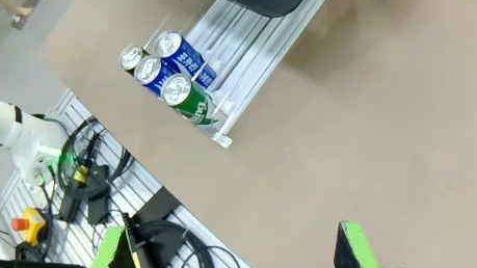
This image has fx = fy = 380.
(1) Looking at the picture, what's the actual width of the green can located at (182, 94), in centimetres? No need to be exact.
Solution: around 5 centimetres
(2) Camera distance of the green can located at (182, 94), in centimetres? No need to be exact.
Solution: around 55 centimetres
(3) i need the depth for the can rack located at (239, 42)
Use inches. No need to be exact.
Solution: around 28 inches
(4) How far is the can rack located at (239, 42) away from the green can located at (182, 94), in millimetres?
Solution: around 216 millimetres
